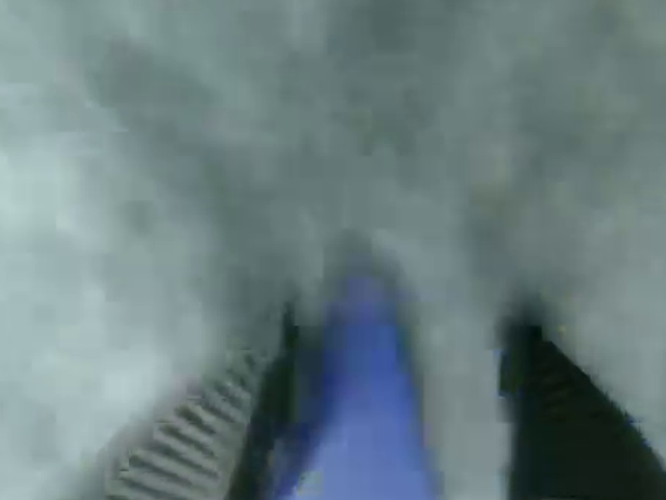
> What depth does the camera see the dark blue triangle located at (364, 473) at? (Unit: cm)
15.0 cm.
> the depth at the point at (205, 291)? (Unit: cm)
12.0 cm.
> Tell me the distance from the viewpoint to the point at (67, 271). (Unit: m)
0.116 m.
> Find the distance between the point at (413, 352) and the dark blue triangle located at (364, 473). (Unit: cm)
3.5 cm.
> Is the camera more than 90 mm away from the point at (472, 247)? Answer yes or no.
Yes.
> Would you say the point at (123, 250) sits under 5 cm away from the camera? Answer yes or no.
No.
